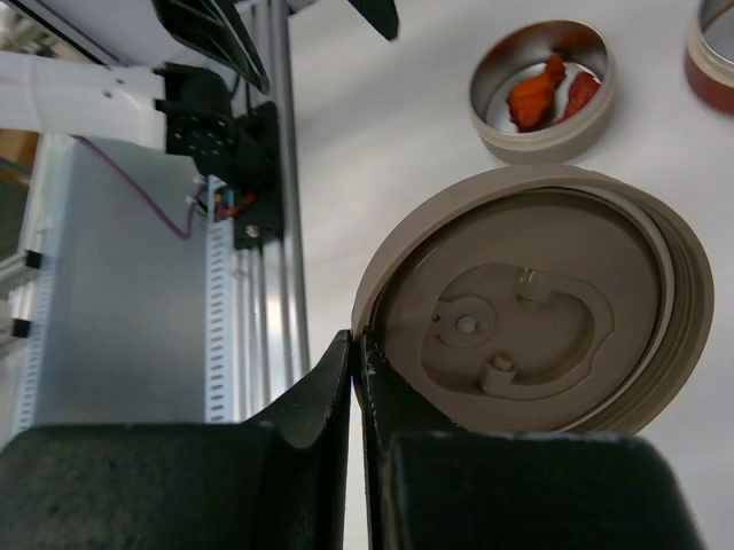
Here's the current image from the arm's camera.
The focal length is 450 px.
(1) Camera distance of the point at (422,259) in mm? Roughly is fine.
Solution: 138 millimeters.
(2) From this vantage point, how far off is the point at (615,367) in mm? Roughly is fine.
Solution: 163 millimeters.
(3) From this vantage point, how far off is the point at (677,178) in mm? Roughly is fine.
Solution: 337 millimeters.
